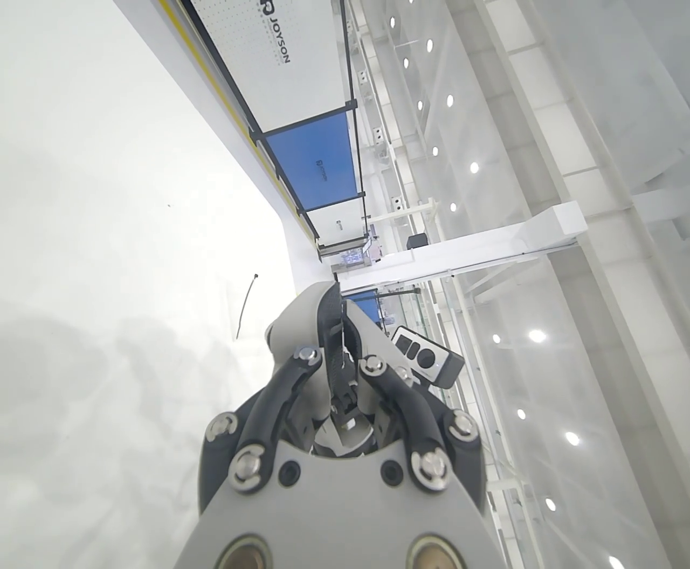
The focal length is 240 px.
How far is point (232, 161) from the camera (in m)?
0.463
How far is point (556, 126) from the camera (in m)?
2.419
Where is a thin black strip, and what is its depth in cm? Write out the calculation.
Location: (351, 105)
Edges: (253, 138), (357, 103)
Apparent span = √((357 - 253)² + (138 - 103)²) = 110 px
True span ≈ 76.5 cm
Depth = focal length · true span / apparent span = 240 · 76.5 / 110 = 166.9 cm
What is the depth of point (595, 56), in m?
2.189
